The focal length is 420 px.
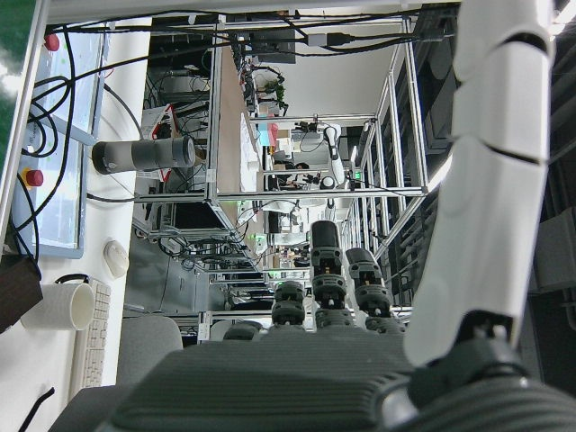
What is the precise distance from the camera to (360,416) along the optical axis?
0.11 metres

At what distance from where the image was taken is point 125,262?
3.603ft

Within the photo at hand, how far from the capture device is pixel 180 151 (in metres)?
1.00

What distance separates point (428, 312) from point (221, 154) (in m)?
2.46

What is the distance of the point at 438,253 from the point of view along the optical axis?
4.41 inches

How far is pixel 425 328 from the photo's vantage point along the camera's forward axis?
4.37 inches

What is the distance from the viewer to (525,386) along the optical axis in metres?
0.09

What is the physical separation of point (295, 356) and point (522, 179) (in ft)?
0.26

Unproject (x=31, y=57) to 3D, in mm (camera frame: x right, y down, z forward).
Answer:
(-217, -136, 348)

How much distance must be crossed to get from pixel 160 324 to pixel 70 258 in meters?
0.47

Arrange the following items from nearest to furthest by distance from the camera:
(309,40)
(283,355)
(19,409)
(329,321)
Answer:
(283,355) → (329,321) → (309,40) → (19,409)

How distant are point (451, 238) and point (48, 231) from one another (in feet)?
2.72

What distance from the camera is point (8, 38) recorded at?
1.056 feet

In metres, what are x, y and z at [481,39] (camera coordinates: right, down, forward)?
(0.052, -0.049, 0.113)

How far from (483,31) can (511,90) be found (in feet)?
0.06

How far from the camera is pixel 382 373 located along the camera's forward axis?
121mm

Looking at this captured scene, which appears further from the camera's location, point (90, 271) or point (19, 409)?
point (90, 271)

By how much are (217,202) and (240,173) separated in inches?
33.35

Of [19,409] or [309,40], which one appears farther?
[19,409]

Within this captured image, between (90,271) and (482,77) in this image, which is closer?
(482,77)

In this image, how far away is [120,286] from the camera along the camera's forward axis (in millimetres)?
1110

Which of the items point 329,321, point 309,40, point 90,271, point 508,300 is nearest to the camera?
point 508,300

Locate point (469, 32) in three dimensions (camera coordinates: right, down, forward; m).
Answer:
(0.050, -0.052, 0.116)
